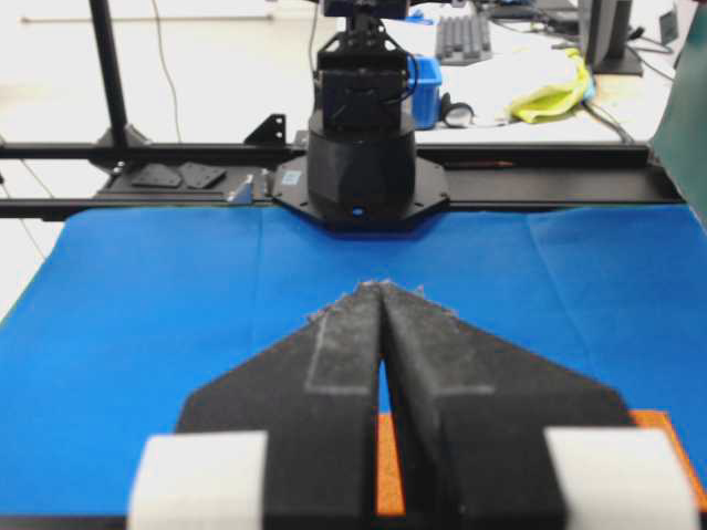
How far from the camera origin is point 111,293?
0.643 m

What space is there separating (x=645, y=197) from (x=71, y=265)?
0.609 m

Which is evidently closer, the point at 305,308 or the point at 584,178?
the point at 305,308

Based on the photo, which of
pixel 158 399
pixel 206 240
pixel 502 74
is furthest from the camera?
pixel 502 74

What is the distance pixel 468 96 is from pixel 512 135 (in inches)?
4.38

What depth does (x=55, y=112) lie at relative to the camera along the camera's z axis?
1.129 meters

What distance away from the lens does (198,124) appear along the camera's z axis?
1.099m

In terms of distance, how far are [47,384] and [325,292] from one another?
0.798ft

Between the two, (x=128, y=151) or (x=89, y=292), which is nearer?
(x=89, y=292)

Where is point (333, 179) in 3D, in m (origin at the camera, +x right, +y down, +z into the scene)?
(-0.020, -0.084, 0.708)

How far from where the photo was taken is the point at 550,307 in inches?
25.12

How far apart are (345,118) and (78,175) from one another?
39.3cm

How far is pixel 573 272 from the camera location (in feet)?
2.238

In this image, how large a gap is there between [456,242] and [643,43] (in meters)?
0.830

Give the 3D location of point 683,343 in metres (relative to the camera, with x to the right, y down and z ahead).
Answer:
(0.277, 0.066, 0.606)

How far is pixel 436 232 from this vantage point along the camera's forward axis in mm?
738

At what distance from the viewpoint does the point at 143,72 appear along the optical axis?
1326mm

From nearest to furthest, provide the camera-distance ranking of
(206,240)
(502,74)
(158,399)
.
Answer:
(158,399), (206,240), (502,74)

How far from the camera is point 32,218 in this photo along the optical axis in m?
0.785

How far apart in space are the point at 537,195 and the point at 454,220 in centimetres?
11.1

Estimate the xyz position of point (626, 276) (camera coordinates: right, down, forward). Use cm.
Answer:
(25.7, 1.0, 67.7)

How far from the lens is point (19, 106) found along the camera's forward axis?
114.8cm
